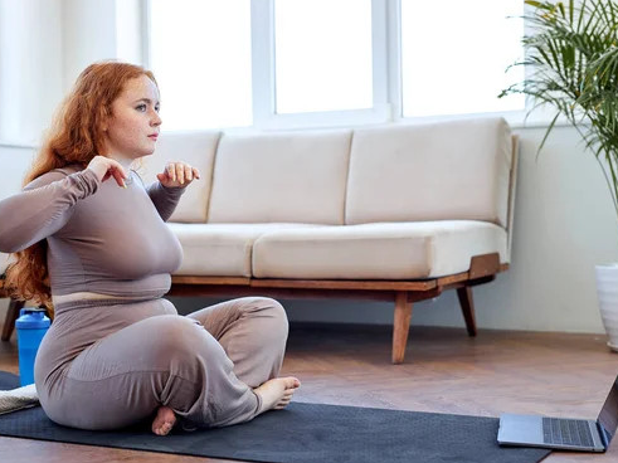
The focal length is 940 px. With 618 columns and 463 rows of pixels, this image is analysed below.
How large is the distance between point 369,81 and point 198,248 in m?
1.47

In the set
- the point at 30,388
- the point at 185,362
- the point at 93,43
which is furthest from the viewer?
the point at 93,43

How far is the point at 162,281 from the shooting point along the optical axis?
2.33m

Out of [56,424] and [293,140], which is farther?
[293,140]

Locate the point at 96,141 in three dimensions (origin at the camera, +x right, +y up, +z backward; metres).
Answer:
(-0.52, 0.22, -2.29)

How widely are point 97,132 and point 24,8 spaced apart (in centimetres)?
296

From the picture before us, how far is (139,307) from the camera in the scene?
2.26 m

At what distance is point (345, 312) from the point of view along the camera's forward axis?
14.8 ft

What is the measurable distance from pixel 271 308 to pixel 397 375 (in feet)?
2.56

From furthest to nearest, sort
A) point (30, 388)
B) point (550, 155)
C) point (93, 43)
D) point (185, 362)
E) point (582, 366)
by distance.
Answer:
point (93, 43) > point (550, 155) > point (582, 366) > point (30, 388) > point (185, 362)

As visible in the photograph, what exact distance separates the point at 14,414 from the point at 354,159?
7.02ft

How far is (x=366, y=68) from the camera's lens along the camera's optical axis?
15.2ft

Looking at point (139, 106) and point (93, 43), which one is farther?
point (93, 43)

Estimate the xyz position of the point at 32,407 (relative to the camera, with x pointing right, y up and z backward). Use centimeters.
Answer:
(-76, -48, -259)

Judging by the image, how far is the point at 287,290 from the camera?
3.53 metres

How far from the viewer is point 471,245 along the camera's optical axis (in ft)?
11.7

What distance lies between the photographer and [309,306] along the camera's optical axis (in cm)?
457

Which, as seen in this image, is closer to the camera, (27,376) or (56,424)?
(56,424)

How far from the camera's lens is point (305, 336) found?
13.5 feet

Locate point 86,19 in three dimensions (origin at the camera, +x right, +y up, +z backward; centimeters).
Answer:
(-120, 114, -507)

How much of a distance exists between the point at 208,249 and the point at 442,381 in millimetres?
1122

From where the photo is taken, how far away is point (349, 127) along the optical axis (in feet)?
14.8

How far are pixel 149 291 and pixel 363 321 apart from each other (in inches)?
90.5
